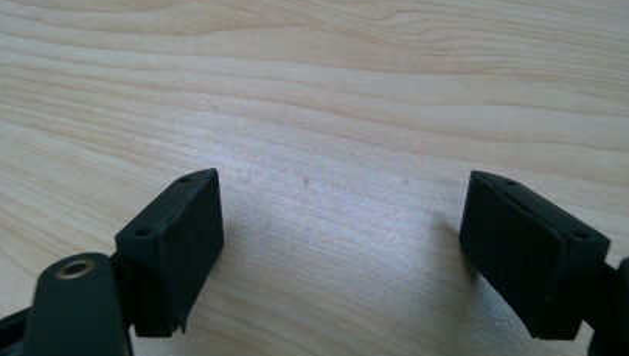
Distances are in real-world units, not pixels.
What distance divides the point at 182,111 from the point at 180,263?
7.8cm

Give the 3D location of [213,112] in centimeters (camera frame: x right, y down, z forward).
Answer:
(-3.7, -2.4, 12.6)

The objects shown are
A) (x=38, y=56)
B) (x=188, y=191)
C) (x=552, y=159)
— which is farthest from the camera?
(x=38, y=56)

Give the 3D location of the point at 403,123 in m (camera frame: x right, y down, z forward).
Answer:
(0.032, -0.020, 0.123)

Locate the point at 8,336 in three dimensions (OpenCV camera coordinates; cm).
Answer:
(-5.0, 2.6, 5.4)

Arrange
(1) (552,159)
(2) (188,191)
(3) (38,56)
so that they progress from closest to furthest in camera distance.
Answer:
(2) (188,191), (1) (552,159), (3) (38,56)

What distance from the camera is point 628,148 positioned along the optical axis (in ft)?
0.388

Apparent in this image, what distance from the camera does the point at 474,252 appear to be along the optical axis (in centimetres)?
9.2

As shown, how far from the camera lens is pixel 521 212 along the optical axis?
70 millimetres

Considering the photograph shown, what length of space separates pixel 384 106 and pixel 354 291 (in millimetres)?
69

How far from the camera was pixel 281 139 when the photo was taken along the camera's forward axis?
0.120 m

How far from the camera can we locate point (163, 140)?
0.119m

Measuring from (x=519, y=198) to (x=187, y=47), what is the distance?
0.134 metres

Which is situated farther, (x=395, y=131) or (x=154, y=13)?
(x=154, y=13)

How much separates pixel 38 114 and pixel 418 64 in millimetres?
148

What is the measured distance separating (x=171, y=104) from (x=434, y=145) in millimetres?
98

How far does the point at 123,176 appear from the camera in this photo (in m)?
0.113

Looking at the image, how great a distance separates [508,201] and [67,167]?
133 millimetres

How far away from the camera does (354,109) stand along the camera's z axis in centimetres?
12.6

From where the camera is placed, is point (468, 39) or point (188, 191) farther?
point (468, 39)

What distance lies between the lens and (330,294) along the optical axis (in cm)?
9.4

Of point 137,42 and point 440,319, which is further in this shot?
point 137,42

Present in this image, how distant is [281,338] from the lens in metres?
0.089
